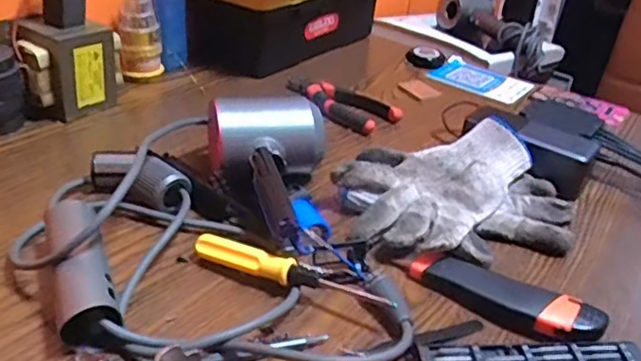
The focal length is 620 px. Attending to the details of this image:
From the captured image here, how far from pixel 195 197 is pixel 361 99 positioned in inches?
11.80

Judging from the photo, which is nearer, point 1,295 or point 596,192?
point 1,295

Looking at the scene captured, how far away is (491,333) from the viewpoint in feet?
1.454

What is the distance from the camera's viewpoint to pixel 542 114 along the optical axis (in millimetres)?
667

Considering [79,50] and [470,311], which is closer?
[470,311]

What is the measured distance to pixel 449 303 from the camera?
0.468m

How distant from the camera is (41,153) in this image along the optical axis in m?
0.616

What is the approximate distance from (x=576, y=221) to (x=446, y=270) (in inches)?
7.01

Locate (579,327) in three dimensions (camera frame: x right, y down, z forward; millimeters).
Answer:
(183, 104, 436)

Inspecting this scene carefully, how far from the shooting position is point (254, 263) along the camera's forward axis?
461 mm

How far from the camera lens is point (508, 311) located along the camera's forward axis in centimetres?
44.8

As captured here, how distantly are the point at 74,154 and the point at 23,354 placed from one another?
0.288 meters

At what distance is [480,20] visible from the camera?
1233mm

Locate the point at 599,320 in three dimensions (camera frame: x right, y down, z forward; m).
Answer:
(0.198, 0.099, 0.436)

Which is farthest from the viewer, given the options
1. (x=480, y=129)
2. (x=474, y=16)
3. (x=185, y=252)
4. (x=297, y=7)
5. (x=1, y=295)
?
(x=474, y=16)

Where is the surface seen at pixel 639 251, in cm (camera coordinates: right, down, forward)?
(28.8, 6.4, 55.6)

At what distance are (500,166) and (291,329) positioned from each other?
0.262 meters

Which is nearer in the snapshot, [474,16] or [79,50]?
[79,50]

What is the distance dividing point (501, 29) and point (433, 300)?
0.860 m

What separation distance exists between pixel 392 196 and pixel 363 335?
142 millimetres

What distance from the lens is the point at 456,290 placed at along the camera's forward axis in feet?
1.541

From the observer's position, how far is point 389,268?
498 millimetres

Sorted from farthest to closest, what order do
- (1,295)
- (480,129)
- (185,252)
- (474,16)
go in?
(474,16), (480,129), (185,252), (1,295)
